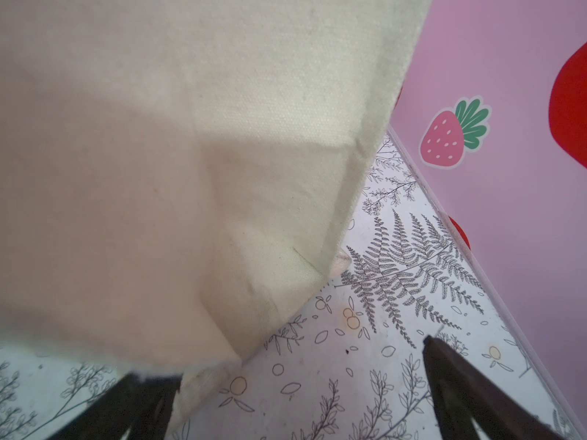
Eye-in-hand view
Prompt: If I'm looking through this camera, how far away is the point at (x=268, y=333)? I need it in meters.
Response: About 0.149 meters

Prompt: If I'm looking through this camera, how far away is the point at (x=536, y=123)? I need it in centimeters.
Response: About 20.2 centimeters

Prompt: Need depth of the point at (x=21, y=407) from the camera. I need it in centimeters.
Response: About 11.7 centimeters

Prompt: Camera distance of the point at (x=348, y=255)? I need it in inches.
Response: About 7.5 inches

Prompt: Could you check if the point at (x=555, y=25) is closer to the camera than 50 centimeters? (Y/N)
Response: Y

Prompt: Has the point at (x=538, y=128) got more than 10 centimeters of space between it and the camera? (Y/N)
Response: Y

